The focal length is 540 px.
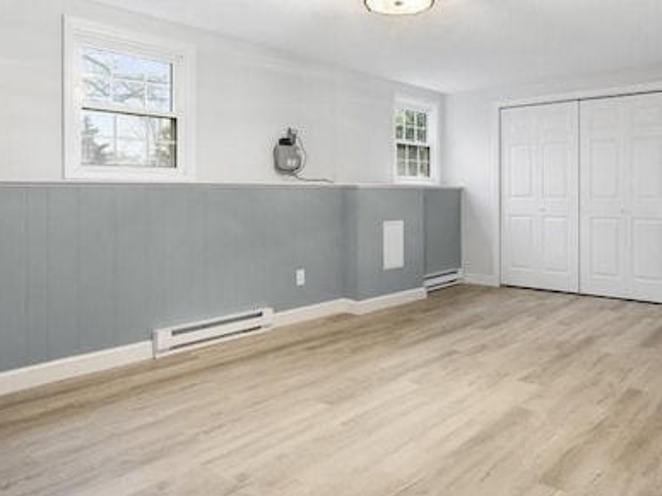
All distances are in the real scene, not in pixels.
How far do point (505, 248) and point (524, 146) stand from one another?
1250 mm

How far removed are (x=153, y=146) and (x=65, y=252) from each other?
1049 millimetres

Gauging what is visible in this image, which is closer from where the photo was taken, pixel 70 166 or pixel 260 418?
pixel 260 418

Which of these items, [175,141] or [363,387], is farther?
[175,141]

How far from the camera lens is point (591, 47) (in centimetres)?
436

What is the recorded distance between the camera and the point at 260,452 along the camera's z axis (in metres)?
2.47

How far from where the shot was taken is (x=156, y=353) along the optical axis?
3978 mm

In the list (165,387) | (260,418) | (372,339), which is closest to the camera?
(260,418)

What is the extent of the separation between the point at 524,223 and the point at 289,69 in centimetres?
321

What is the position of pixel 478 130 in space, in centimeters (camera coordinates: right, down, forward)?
(183, -146, 641)

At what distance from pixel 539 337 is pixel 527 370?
834mm

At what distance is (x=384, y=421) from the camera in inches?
107

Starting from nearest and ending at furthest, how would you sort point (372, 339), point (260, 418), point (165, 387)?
point (260, 418) → point (165, 387) → point (372, 339)

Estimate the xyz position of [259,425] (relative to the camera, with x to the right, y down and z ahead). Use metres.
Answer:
(-0.33, 0.85, 2.76)

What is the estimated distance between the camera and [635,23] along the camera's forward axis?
3.69 metres

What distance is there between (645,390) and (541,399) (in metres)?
0.64

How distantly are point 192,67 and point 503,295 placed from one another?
389 cm

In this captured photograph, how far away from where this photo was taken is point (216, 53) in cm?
441

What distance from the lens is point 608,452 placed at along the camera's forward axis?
226 centimetres

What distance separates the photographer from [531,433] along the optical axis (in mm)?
2477

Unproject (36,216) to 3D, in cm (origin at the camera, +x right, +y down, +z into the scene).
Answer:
(-172, -20, 345)

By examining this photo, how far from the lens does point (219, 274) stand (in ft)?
14.2
